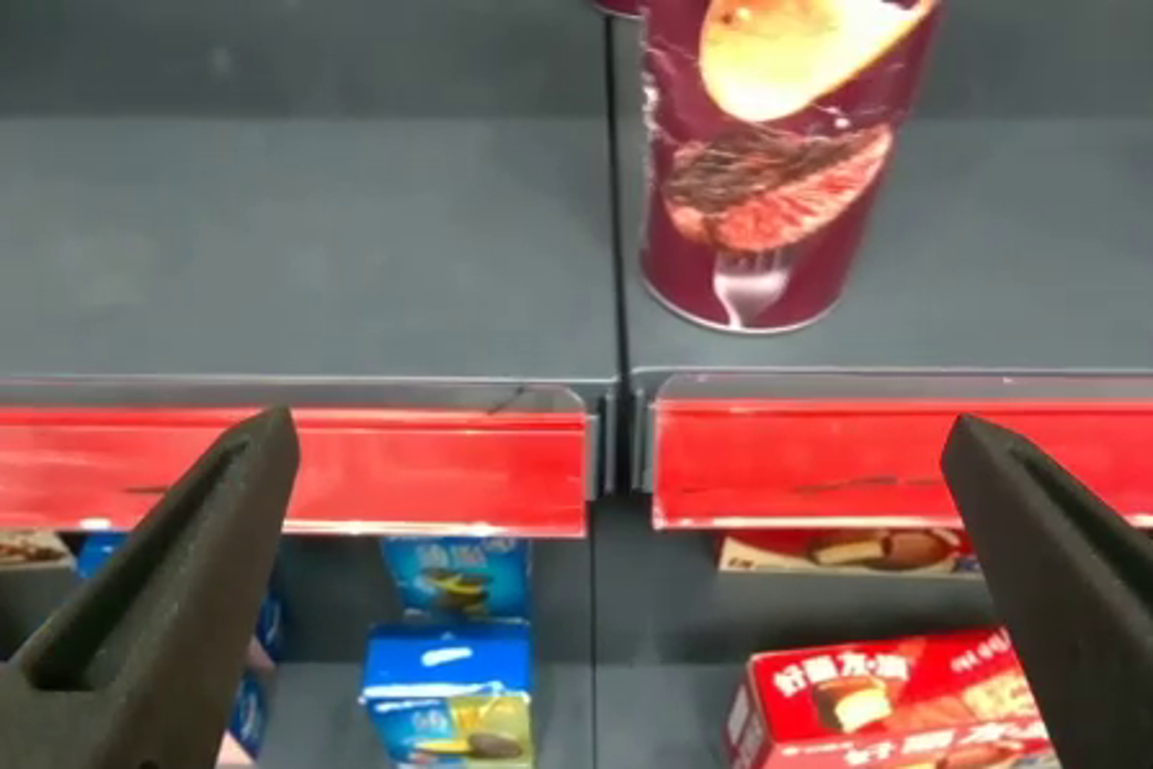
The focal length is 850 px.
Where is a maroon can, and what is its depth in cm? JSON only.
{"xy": [780, 76], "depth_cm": 19.4}
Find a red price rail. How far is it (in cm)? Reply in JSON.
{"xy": [780, 450], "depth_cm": 24.3}
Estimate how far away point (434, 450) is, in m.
0.24
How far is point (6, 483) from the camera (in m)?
0.25
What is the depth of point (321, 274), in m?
0.27
